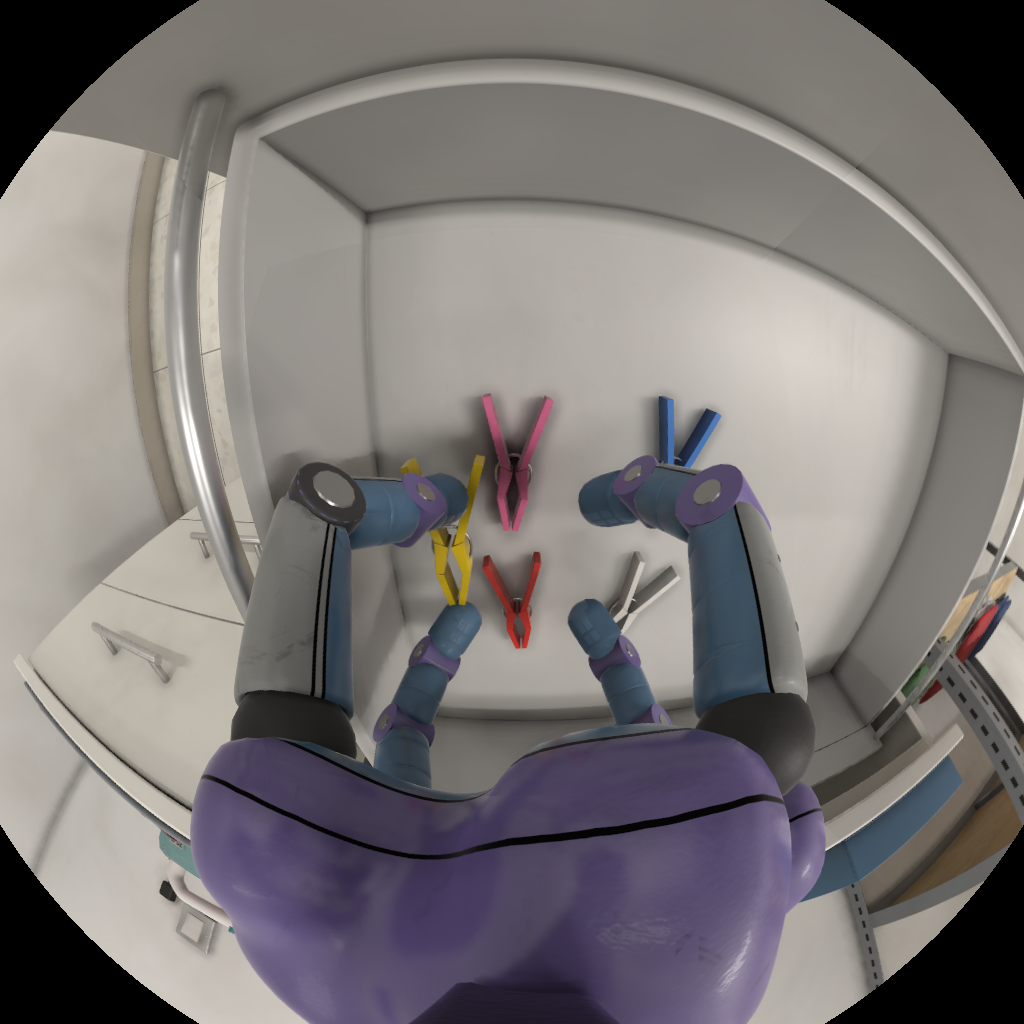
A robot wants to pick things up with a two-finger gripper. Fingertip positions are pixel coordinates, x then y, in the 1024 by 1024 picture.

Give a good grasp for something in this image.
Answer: [[487, 602], [548, 598]]

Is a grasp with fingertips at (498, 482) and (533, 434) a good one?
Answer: No

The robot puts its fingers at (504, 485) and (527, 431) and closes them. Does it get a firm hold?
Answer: No

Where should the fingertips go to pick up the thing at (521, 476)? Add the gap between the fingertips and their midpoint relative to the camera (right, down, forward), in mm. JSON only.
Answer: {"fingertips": [[476, 460], [550, 462]], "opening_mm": 41, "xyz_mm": [1, -28, 196]}

